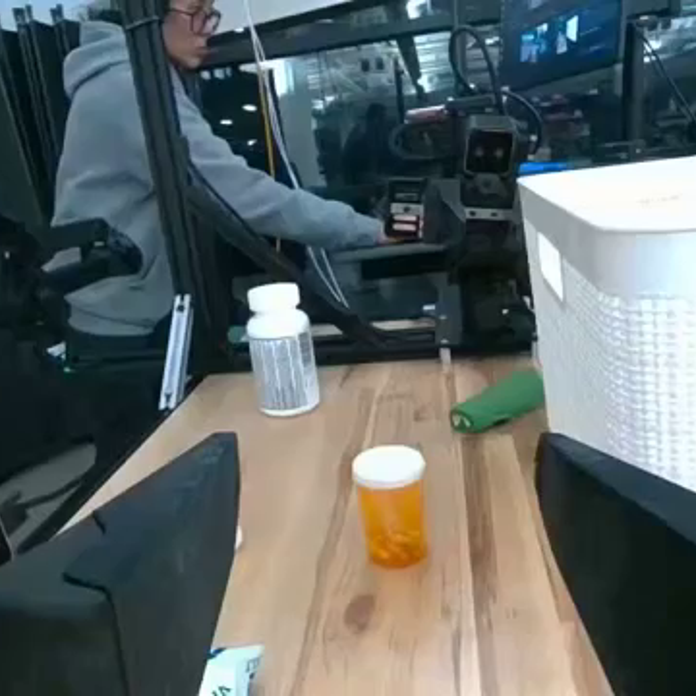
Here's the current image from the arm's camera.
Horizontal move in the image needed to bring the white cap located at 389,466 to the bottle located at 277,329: left.
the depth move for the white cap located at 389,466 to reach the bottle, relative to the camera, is farther
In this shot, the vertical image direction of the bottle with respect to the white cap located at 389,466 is up.
